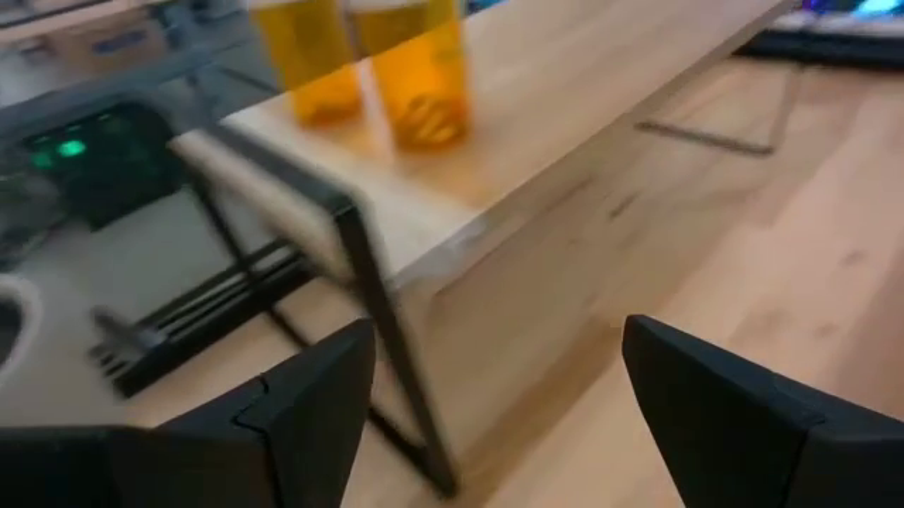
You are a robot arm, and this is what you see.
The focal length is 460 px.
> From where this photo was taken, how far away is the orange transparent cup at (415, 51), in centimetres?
17.7 cm
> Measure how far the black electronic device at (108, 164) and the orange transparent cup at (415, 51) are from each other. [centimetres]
260.9 cm
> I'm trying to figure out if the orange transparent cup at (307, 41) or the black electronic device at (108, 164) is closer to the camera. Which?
the orange transparent cup
